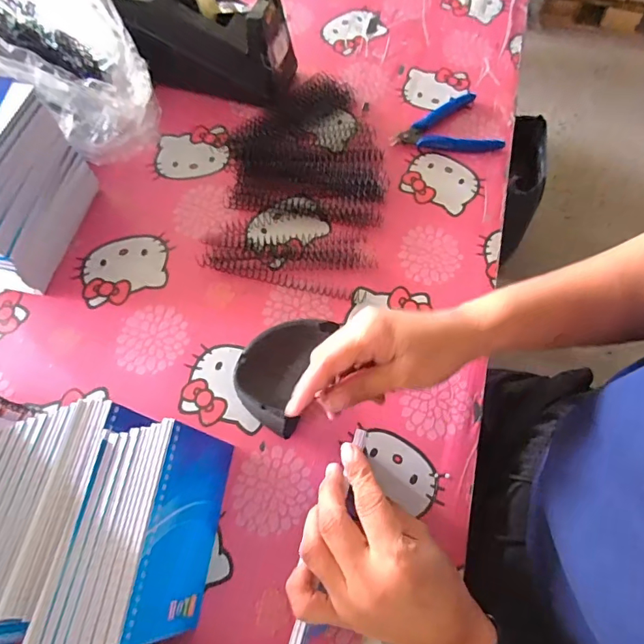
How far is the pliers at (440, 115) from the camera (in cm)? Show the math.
Opposite edges: (396, 140), (504, 141)
Physical size parallel to the image plane ≈ 12.2 cm
Size in pixels = √((504 - 396)² + (141 - 140)²) = 108 px
Focal length ≈ 450 px
Depth = focal length · physical size / size in pixels = 450 · 12.2 / 108 = 50.8 cm
